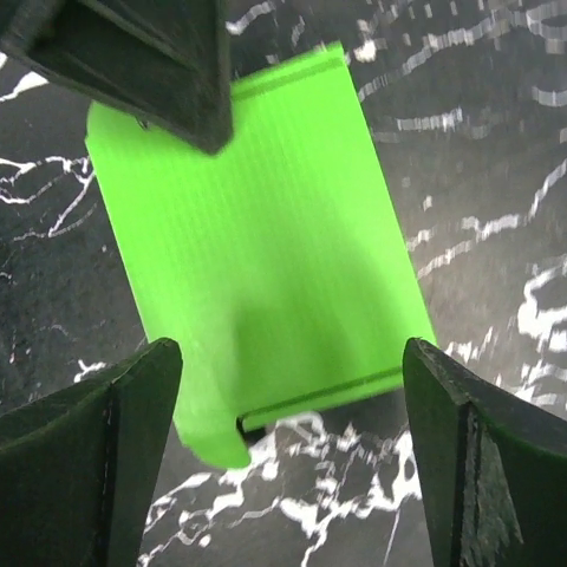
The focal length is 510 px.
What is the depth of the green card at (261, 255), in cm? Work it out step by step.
Real span ≈ 10.3 cm
Opposite edges: (135, 296), (393, 213)
Apparent span = √((393 - 135)² + (296 - 213)²) = 271 px
Depth = focal length · real span / apparent span = 510 · 10.3 / 271 = 19.4 cm
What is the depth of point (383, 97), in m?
0.216
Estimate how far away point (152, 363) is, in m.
0.125
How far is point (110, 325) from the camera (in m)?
0.226
